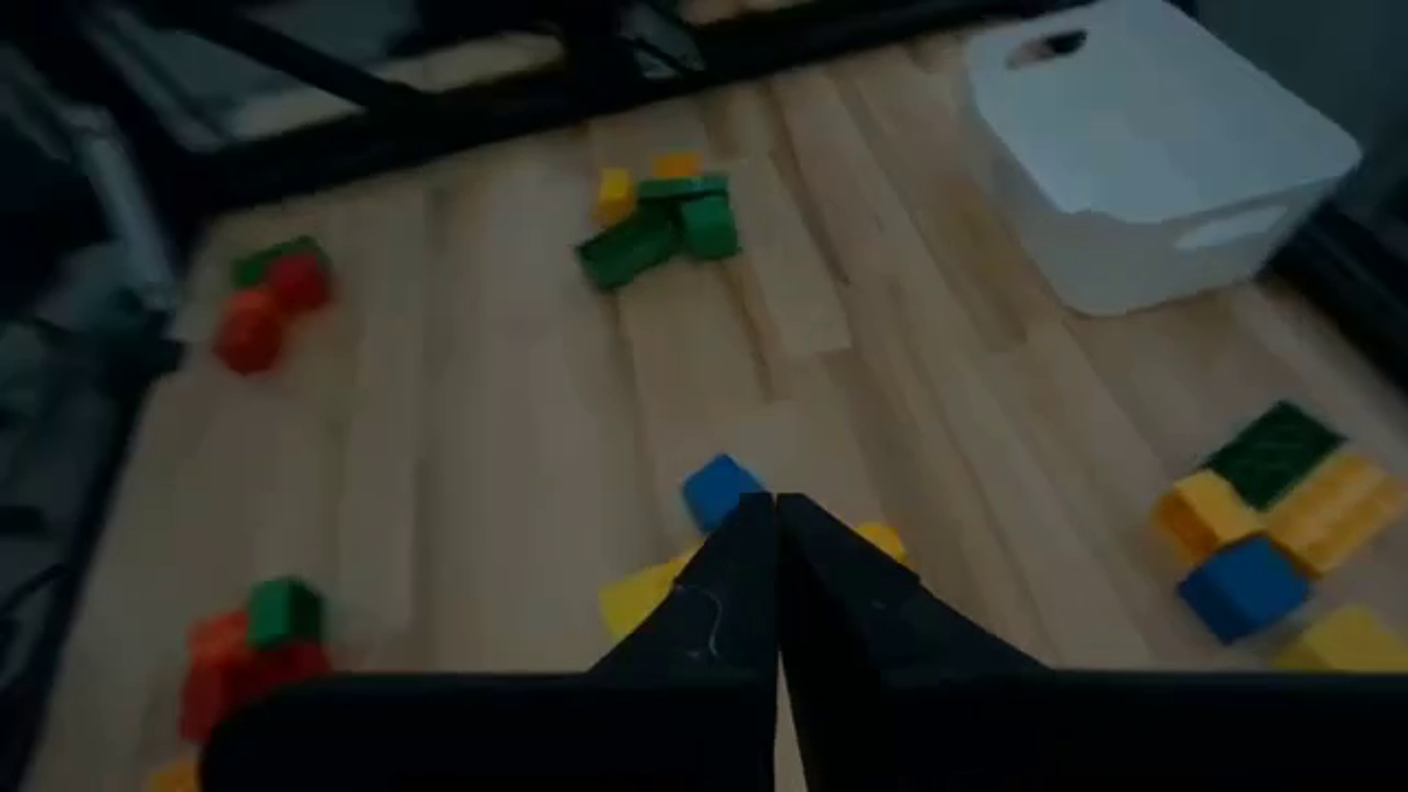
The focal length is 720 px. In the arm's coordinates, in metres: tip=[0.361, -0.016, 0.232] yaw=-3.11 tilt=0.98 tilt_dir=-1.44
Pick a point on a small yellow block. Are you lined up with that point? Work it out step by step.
Small yellow block: at (1204, 518)
Spot straight below the gripper: (822, 764)
Offset right in the image ~ 0.175 m
Offset up in the image ~ 0.090 m
Image right, in the arm's axes = (cos(yaw), sin(yaw)) = (cos(-3.11), sin(-3.11)) = (-1.000, -0.032)
Image up, in the arm's axes = (-sin(yaw), cos(yaw)) = (0.032, -1.000)
Move = offset right * image right + offset up * image up = 0.175 * (-1.000, -0.032) + 0.090 * (0.032, -1.000) = (-0.172, -0.096) m
Goal = tip + move = (0.361, -0.016) + (-0.172, -0.096) = (0.189, -0.112) m
Distance to move = sqrt((-0.172)**2 + (-0.096)**2) = 0.197 m
Lined up (within 0.02 m)? 0.197 >= 0.02, so no
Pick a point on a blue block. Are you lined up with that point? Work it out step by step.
Blue block: at (1244, 590)
Spot straight below the gripper: (822, 764)
Offset right in the image ~ 0.179 m
Offset up in the image ~ 0.057 m
Image right, in the arm's axes = (cos(yaw), sin(yaw)) = (cos(-3.11), sin(-3.11)) = (-1.000, -0.032)
Image up, in the arm's axes = (-sin(yaw), cos(yaw)) = (0.032, -1.000)
Move = offset right * image right + offset up * image up = 0.179 * (-1.000, -0.032) + 0.057 * (0.032, -1.000) = (-0.177, -0.063) m
Goal = tip + move = (0.361, -0.016) + (-0.177, -0.063) = (0.184, -0.079) m
Distance to move = sqrt((-0.177)**2 + (-0.063)**2) = 0.188 m
Lined up (within 0.02 m)? 0.188 >= 0.02, so no
